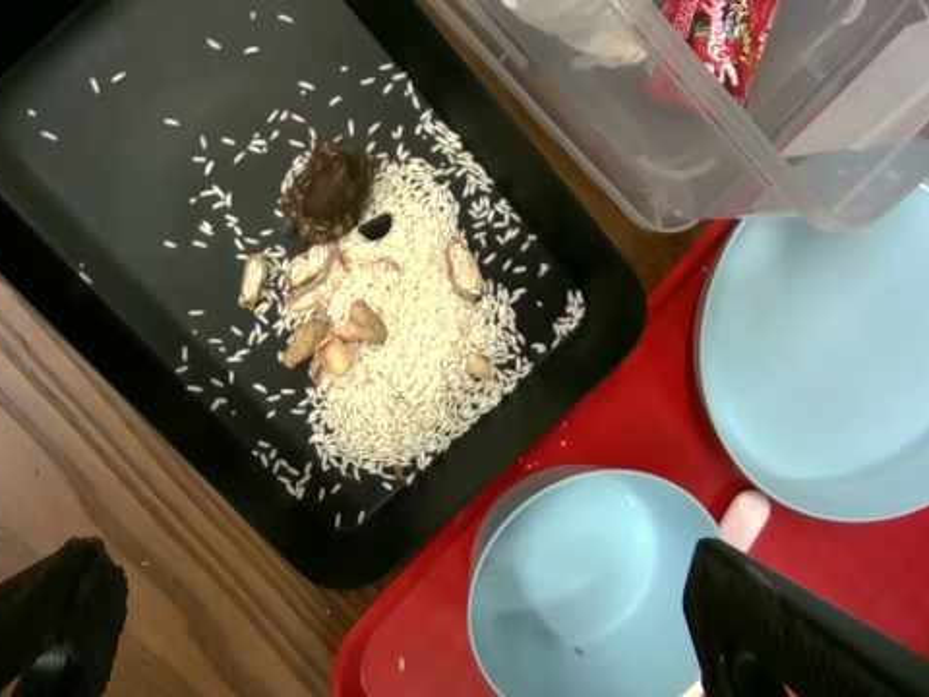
Question: Estimate the straight-line distance from the gripper tips to the plate near 862,328. Measure in millimetres.
Answer: roughly 324 mm

